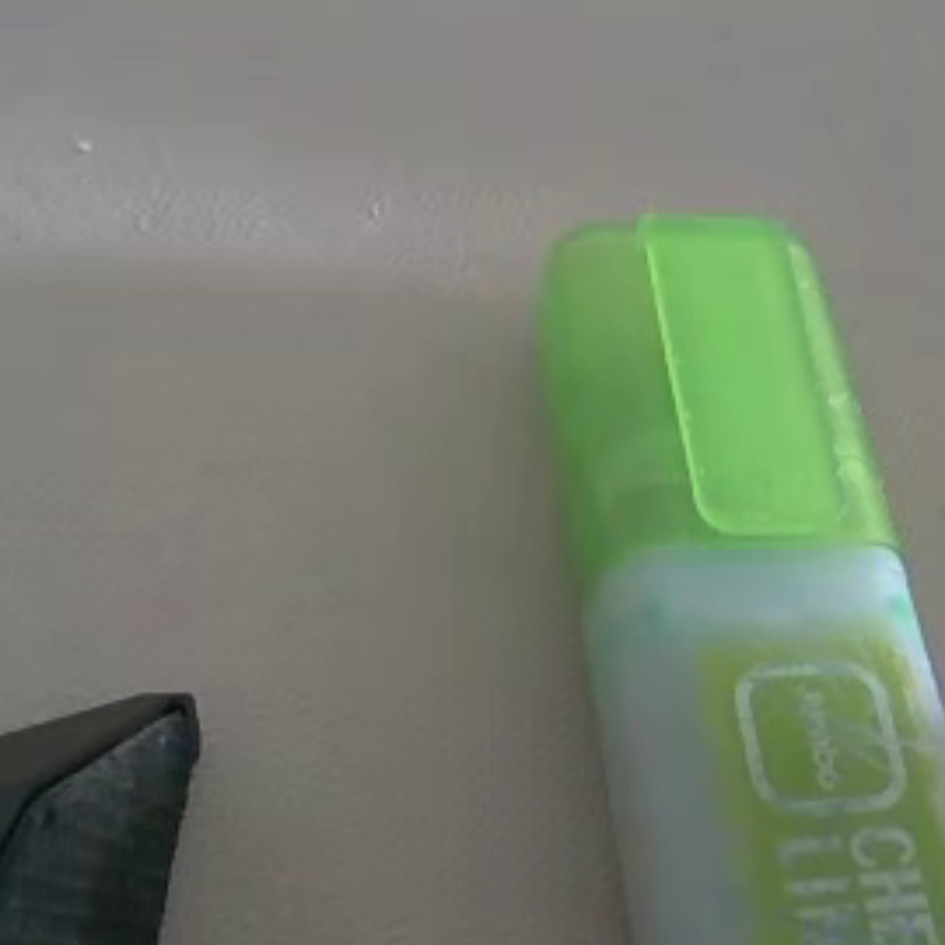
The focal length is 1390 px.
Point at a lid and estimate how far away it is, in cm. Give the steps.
Pixel: (708, 425)
Edge pixels: (554, 413), (842, 370)
Span in the image = √((842 − 554)² + (413 − 370)²) = 291 px
Actual span ≈ 2.4 cm
Depth = focal length × actual span ÷ span in the image = 1390 × 2.4 ÷ 291 = 11.5 cm
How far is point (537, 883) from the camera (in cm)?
10.3
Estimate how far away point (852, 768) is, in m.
0.09
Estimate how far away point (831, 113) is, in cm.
15.5
